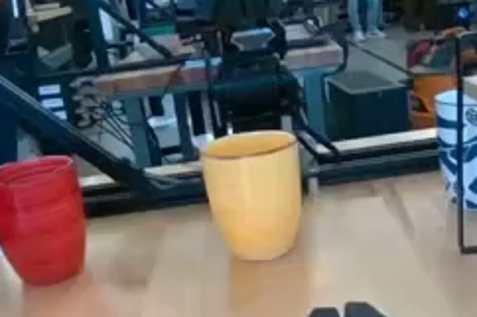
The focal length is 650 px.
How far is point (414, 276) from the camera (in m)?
0.508
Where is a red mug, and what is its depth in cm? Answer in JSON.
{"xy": [28, 197], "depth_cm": 55.7}
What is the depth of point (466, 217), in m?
0.604
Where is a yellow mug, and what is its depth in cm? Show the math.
Location: (253, 176)
Opposite edges: (210, 201), (300, 191)
Size in the image = √((300 - 210)² + (201 - 191)²) = 91 px
Actual size ≈ 7.9 cm
Distance from the camera = focal length × actual size / size in the image = 650 × 7.9 / 91 = 56.4 cm
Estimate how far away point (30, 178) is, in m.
0.564
